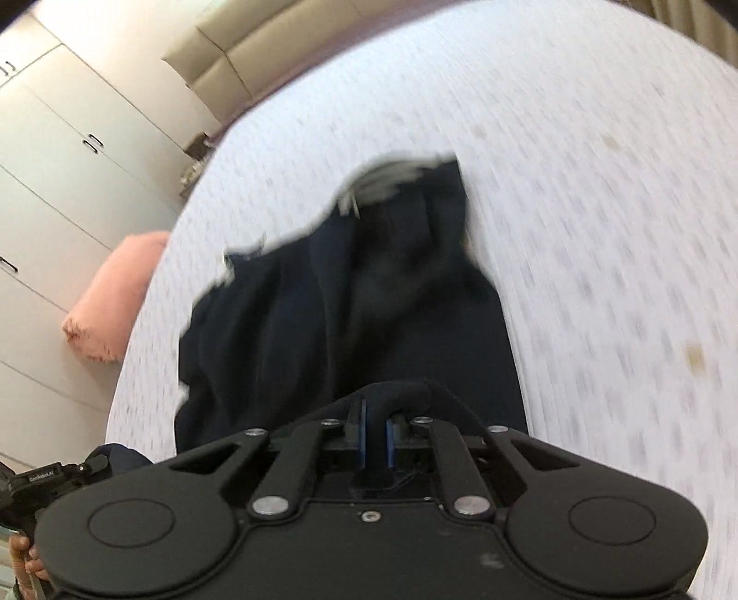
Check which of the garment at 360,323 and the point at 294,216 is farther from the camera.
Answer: the point at 294,216
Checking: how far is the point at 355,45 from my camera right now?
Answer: Roughly 111.3 cm.
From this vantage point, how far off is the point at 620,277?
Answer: Roughly 25.2 cm from the viewpoint.
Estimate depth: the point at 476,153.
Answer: Roughly 42.5 cm.
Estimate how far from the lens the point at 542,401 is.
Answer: That's 24.9 cm.
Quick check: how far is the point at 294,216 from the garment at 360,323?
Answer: Around 35.6 cm, point to point.
